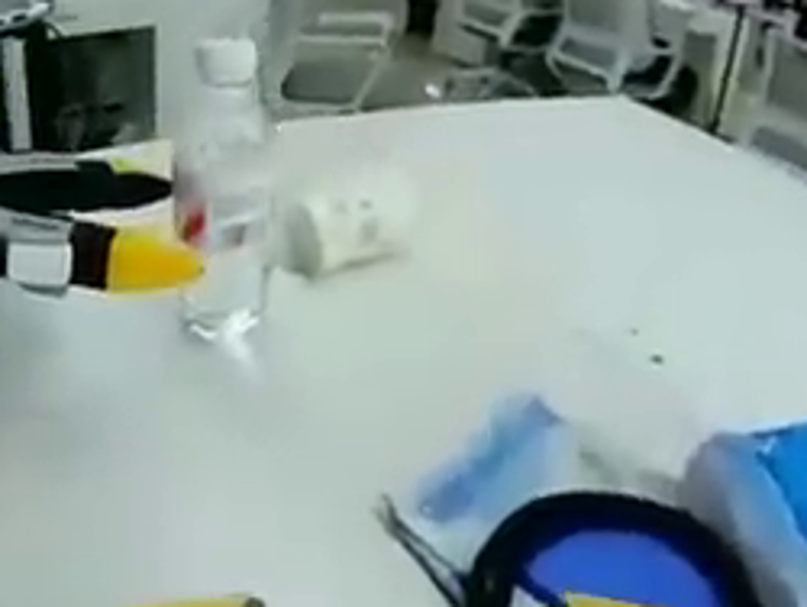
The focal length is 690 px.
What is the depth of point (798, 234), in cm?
68.0
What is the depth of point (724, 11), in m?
3.342
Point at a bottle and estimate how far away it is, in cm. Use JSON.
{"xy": [227, 150], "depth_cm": 35.1}
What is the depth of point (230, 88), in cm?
34.6
